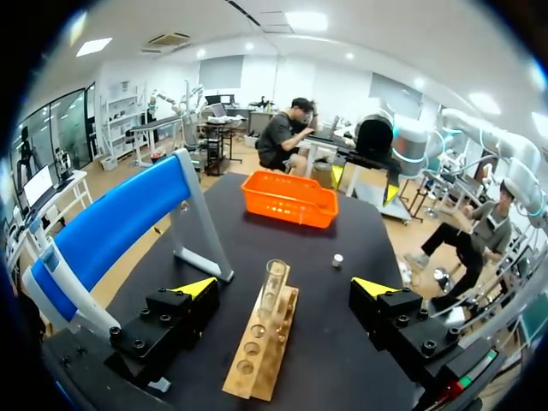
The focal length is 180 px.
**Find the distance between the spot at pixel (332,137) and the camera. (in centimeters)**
175.8 cm.

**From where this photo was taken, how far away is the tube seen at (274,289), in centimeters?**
19.0 cm.

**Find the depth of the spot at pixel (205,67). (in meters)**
4.054 m.

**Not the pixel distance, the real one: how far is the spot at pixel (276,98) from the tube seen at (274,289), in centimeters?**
545.4 cm.

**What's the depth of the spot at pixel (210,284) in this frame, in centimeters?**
9.2 cm.

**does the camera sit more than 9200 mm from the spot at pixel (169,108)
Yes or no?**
No.

